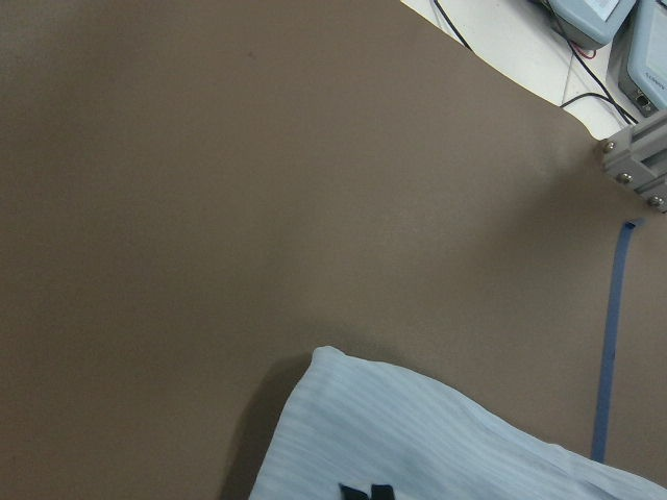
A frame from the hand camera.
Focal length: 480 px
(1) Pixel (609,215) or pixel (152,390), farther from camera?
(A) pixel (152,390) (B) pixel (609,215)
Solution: B
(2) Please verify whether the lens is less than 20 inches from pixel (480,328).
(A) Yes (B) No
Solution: A
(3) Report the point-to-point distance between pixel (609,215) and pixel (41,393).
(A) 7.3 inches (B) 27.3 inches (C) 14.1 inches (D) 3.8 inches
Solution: C
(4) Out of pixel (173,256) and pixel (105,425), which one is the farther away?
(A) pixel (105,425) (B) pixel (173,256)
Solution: B
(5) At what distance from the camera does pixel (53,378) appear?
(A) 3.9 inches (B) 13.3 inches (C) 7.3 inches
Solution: C
